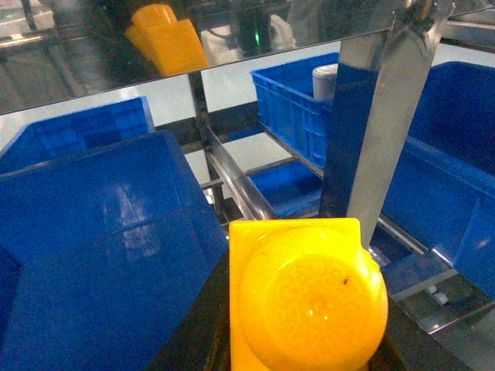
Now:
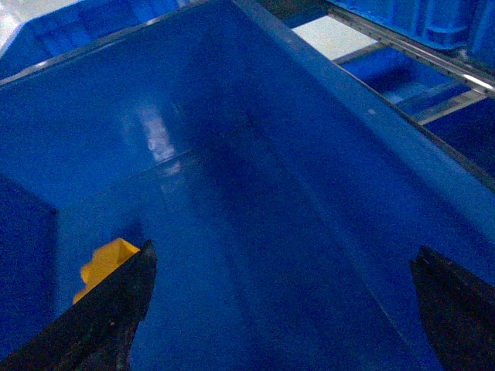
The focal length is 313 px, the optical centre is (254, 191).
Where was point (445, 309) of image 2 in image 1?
on the gripper
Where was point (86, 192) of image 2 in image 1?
[49, 252]
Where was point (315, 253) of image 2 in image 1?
hidden
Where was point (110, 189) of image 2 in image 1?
[69, 251]
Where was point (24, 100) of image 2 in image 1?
[21, 187]
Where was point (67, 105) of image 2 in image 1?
[50, 191]
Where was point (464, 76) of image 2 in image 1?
hidden
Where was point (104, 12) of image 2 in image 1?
[91, 121]
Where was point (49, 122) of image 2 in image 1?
[35, 201]
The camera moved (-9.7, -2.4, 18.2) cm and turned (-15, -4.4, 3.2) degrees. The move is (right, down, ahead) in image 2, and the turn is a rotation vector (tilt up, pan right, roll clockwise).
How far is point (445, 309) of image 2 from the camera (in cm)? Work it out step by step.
Same point in image 1: it moves with the camera, so can't triangulate
Estimated depth ≈ 8.5 cm
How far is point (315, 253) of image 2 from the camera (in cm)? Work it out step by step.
Same point in image 1: hidden, so can't triangulate
Estimated depth ≈ 31.2 cm
